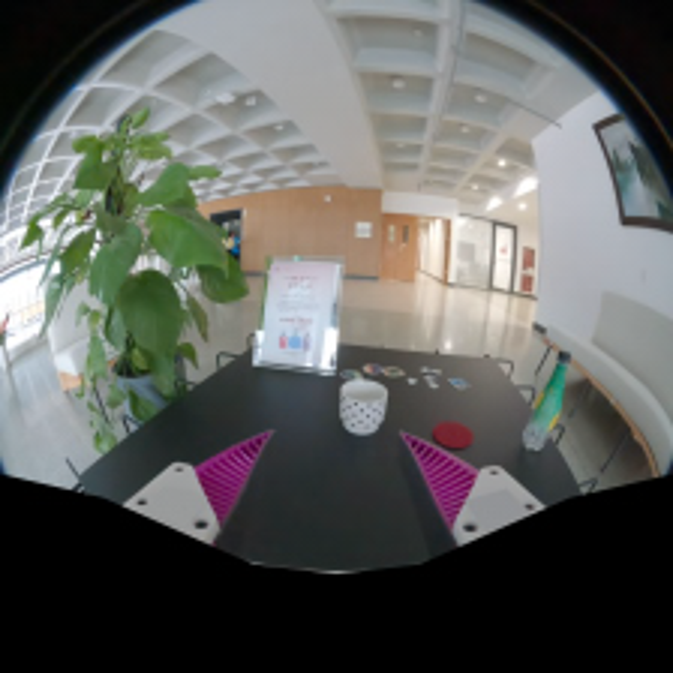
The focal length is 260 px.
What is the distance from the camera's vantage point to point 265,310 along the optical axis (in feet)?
2.491

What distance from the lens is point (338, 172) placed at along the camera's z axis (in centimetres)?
541.8

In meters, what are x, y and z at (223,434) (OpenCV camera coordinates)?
(-0.215, 0.188, 0.444)

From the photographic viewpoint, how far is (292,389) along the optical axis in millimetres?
645

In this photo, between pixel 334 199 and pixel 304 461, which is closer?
pixel 304 461

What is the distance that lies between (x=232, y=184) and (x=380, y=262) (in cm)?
483.9

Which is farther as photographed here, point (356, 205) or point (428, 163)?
point (356, 205)

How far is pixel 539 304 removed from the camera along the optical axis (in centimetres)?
300.1

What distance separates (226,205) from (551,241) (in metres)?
8.578

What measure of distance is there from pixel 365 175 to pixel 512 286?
191.23 inches

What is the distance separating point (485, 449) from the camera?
419 mm

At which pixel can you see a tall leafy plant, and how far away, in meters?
[127,265], 0.384 meters

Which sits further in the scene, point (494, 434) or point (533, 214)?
point (533, 214)

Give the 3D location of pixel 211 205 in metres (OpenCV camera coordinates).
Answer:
(-4.167, -4.337, 7.267)

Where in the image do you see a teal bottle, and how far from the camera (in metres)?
(548, 407), 0.354 metres

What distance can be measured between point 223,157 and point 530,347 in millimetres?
6150

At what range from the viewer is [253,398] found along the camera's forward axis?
1.925 feet

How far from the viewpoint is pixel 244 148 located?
400.1 cm

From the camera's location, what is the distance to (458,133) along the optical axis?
319.2 centimetres

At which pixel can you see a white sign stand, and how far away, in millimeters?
(301, 313), 748 millimeters

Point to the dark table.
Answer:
[286, 497]

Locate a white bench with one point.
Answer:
[620,386]
